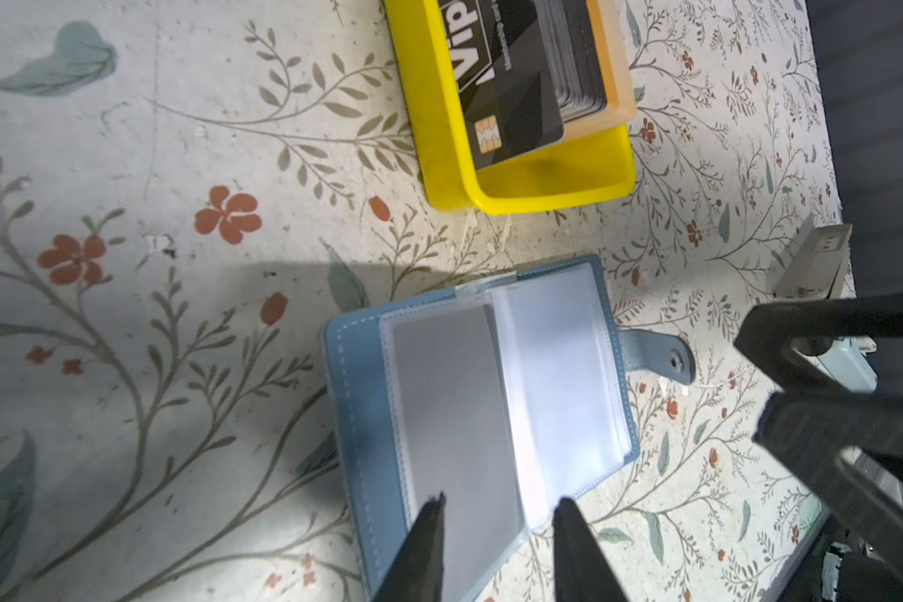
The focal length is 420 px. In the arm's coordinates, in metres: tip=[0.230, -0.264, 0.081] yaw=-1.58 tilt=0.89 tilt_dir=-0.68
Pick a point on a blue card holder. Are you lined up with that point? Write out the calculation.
Blue card holder: pixel (478, 375)
Going straight down, the gripper lands at: (420, 487)
Error right in the image ≈ 0.028 m
Error up in the image ≈ 0.029 m
Image right, in the arm's axes = (cos(yaw), sin(yaw)) = (cos(-1.58), sin(-1.58)) = (-0.009, -1.000)
Image up, in the arm's axes = (-sin(yaw), cos(yaw)) = (1.000, -0.009)
Move = error right × image right + error up × image up = 0.028 × (-0.009, -1.000) + 0.029 × (1.000, -0.009) = (0.029, -0.028) m
Target = tip + move = (0.230, -0.264) + (0.029, -0.028) = (0.259, -0.292) m
Distance to move = √(0.029² + (-0.028)²) = 0.040 m
Lined up (within 0.02 m)? 0.040 ≥ 0.02, so no
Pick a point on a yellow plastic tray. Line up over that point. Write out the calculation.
Yellow plastic tray: pixel (582, 171)
Going straight down, the gripper lands at: (420, 487)
Error right in the image ≈ 0.086 m
Error up in the image ≈ 0.119 m
Image right, in the arm's axes = (cos(yaw), sin(yaw)) = (cos(-1.58), sin(-1.58)) = (-0.009, -1.000)
Image up, in the arm's axes = (-sin(yaw), cos(yaw)) = (1.000, -0.009)
Move = error right × image right + error up × image up = 0.086 × (-0.009, -1.000) + 0.119 × (1.000, -0.009) = (0.118, -0.087) m
Target = tip + move = (0.230, -0.264) + (0.118, -0.087) = (0.348, -0.351) m
Distance to move = √(0.118² + (-0.087)²) = 0.147 m
Lined up to begin with (within 0.02 m)? 0.147 ≥ 0.02, so no
